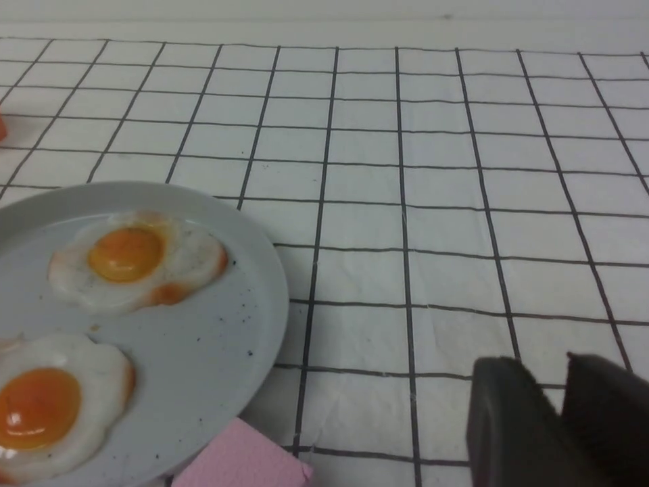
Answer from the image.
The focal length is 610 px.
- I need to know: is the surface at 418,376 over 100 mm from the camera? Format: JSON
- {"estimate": true}
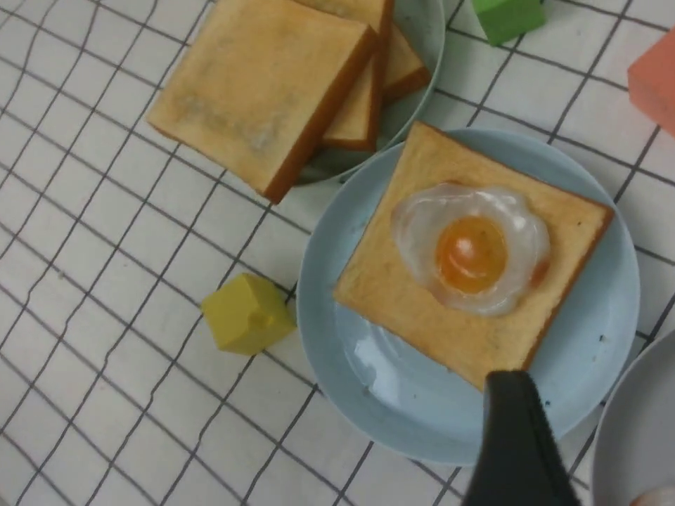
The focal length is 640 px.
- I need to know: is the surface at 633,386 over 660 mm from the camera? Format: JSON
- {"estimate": false}
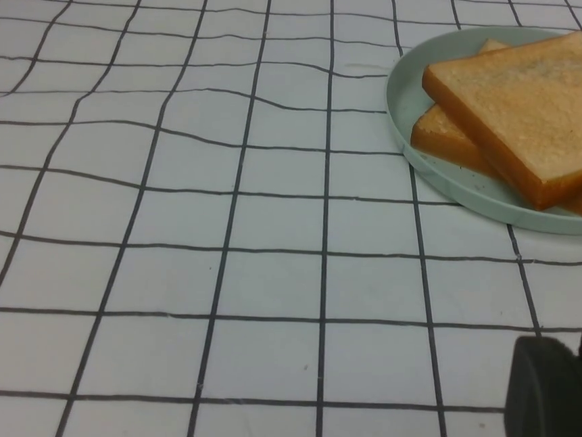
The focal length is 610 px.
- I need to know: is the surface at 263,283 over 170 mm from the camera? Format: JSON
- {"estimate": true}
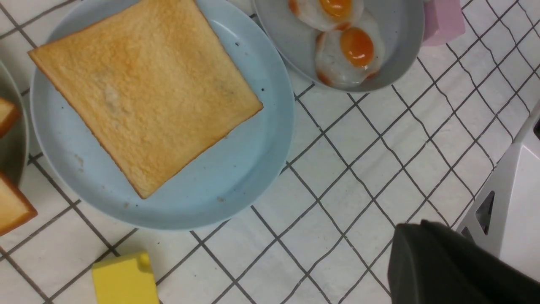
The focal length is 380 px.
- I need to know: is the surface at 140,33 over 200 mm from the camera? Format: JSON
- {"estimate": true}
